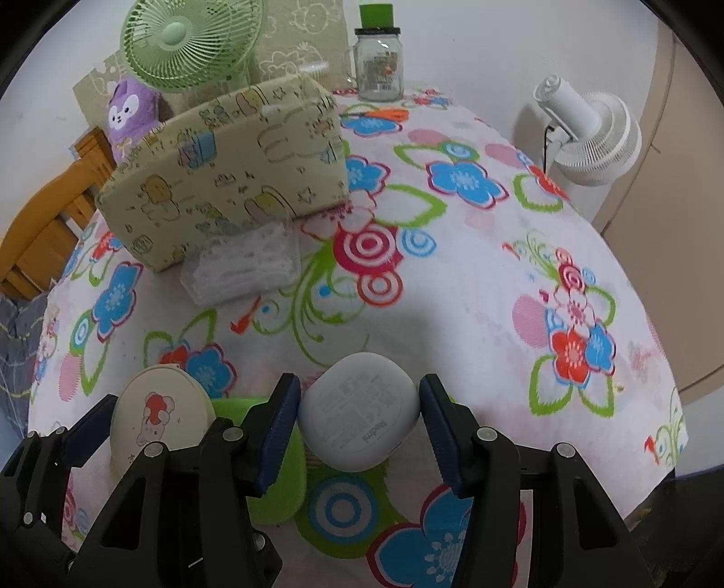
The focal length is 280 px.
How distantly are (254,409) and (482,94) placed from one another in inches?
29.75

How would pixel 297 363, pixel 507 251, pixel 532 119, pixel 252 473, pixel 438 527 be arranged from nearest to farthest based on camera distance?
pixel 252 473 < pixel 438 527 < pixel 297 363 < pixel 507 251 < pixel 532 119

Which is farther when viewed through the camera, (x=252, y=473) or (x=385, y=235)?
(x=385, y=235)

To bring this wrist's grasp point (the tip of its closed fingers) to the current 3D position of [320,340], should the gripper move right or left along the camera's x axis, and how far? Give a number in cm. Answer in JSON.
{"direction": "left", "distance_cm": 2.5}

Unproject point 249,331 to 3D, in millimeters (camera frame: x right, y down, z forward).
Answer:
(-73, 14, 172)

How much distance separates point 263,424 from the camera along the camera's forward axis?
81 millimetres

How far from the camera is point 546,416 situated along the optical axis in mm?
129

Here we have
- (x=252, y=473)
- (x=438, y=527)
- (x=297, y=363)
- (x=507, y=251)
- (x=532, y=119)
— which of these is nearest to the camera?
(x=252, y=473)

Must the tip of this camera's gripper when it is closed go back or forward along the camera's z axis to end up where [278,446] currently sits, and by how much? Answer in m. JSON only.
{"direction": "back", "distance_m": 0.047}

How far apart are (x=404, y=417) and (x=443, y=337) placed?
0.230 feet

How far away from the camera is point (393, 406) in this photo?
0.347 feet

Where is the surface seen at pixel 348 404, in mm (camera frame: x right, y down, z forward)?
(-5, 38, 107)

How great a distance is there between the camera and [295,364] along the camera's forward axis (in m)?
0.159

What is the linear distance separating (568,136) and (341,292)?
67.3 centimetres

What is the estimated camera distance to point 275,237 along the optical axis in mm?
189

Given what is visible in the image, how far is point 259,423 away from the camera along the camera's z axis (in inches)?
3.21

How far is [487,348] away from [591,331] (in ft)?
0.300

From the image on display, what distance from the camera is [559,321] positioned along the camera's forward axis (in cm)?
15.7

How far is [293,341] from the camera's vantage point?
16.7cm

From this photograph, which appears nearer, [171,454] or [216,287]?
[171,454]

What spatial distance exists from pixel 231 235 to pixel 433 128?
0.288 meters

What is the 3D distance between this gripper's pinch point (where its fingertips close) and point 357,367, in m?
0.019

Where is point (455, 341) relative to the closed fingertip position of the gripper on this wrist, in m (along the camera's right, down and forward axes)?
(0.056, -0.018, 0.029)

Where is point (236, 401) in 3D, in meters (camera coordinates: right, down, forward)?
(-0.071, 0.053, 0.142)

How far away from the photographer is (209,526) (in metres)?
0.040

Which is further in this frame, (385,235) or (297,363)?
(385,235)

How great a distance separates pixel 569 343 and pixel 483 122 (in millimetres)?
352
